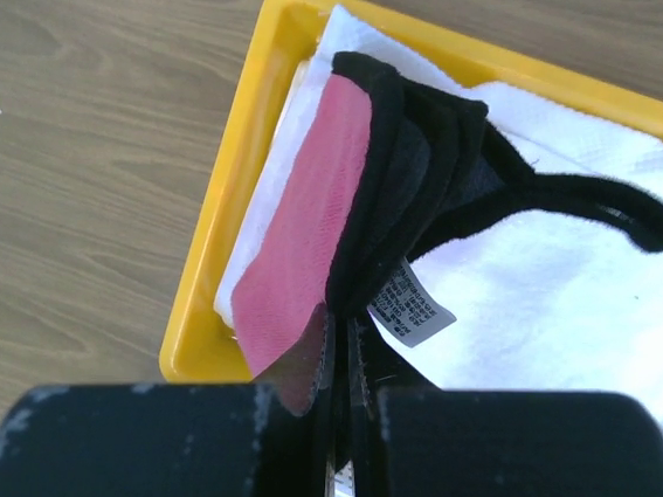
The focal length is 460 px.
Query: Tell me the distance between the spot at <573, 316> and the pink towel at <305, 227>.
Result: 0.200 m
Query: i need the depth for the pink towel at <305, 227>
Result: 0.174 m
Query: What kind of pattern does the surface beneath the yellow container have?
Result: It has a brown wood-grain pattern.
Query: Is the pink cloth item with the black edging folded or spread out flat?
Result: Folded.
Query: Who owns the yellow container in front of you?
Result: I can't tell from the photo who owns the yellow container.
